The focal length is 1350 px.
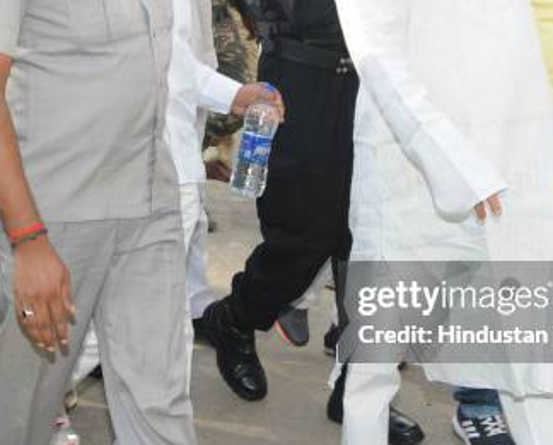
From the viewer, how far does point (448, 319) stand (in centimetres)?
383

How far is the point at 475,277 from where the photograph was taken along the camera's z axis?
3800 millimetres

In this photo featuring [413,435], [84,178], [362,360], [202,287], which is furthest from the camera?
[202,287]

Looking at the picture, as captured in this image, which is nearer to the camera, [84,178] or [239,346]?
[84,178]

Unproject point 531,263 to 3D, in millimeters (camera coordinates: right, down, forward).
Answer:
(698, 111, 3728)

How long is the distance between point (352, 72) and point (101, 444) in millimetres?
1568

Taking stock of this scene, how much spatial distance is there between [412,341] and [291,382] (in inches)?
60.9

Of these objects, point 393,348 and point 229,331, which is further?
point 229,331

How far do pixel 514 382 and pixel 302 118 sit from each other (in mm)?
1414

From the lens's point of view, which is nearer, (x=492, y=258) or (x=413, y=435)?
(x=492, y=258)

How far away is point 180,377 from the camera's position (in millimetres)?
3383

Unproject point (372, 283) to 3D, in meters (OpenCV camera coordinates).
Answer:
(0.27, 0.17, 3.87)

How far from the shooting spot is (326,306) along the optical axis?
21.1 feet

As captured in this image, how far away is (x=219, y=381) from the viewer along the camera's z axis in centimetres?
534

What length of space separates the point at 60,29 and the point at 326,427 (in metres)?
2.21

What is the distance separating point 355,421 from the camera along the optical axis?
154 inches

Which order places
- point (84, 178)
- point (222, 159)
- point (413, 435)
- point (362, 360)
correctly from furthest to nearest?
point (222, 159)
point (413, 435)
point (362, 360)
point (84, 178)

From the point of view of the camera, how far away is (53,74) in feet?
10.7

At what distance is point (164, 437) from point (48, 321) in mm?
429

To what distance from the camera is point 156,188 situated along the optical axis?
11.3 ft

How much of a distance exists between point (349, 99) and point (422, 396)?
1.27 meters

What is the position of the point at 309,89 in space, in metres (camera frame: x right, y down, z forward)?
(0.12, -0.47, 4.74)

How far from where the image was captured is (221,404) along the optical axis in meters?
5.11
